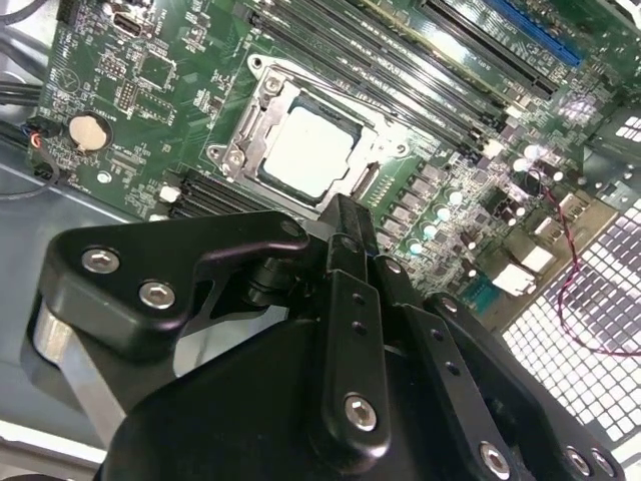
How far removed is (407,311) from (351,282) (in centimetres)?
1.6

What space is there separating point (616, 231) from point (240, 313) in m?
0.219

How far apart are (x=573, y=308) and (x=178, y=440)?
0.234 meters

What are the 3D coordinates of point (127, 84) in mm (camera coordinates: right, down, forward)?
(-105, -85, 216)

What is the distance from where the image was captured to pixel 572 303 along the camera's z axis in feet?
0.733

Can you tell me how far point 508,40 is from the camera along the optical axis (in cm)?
21.1

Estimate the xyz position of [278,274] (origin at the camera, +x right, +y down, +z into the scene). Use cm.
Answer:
(-1.1, 1.0, 10.8)

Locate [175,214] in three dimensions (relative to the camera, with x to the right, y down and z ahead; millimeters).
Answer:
(-87, -14, 240)

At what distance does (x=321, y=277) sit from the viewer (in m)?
0.108

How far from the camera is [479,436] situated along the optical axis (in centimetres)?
6.8

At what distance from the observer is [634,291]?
19.6 centimetres

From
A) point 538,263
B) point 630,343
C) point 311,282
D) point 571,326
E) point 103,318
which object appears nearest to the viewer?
point 103,318

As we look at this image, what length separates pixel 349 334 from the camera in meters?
0.079

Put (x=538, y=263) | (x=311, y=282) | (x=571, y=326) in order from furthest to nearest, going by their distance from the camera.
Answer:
(x=538, y=263) → (x=571, y=326) → (x=311, y=282)

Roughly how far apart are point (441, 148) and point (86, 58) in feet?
0.669

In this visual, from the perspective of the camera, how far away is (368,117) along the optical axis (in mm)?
226

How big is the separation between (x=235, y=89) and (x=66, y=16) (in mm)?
88

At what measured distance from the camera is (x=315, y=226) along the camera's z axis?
13.5cm

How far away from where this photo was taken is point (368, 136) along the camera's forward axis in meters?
0.225

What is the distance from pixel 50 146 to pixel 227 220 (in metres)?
0.194

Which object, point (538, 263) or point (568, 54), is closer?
point (568, 54)

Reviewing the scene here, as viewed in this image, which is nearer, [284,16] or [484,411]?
[484,411]

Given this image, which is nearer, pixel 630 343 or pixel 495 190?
pixel 630 343
